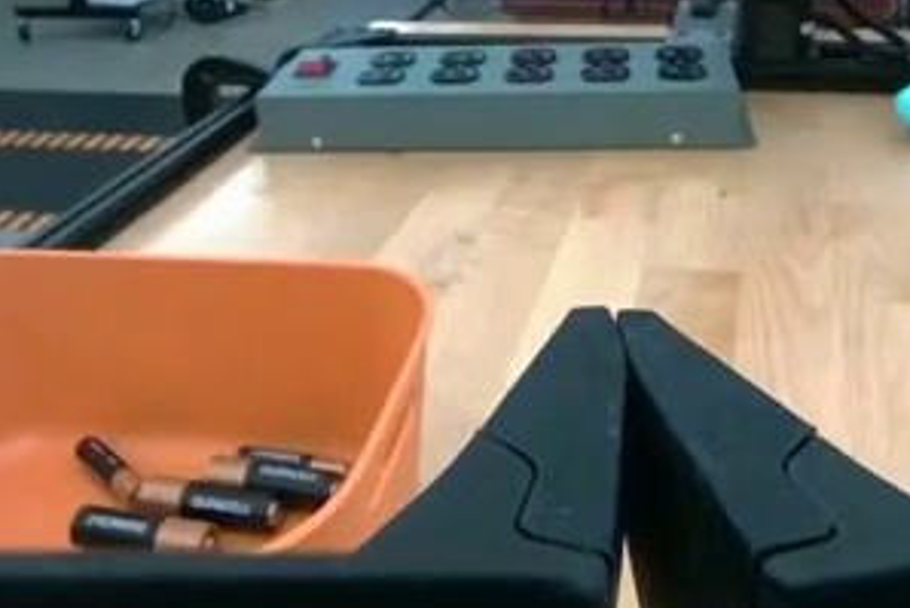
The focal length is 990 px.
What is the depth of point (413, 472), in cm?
32.3
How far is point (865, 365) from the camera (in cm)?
41.1
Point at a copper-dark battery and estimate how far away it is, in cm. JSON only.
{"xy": [297, 459], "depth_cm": 34.7}
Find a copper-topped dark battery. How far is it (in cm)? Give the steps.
Location: (108, 527)
Opposite edges: (71, 527), (212, 532)
Size in the image = √((212 − 71)² + (532 − 527)²) = 141 px
Real size ≈ 4.8 cm
Depth = focal length × real size ÷ size in the image = 990 × 4.8 ÷ 141 = 33.7 cm
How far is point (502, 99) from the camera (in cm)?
63.5
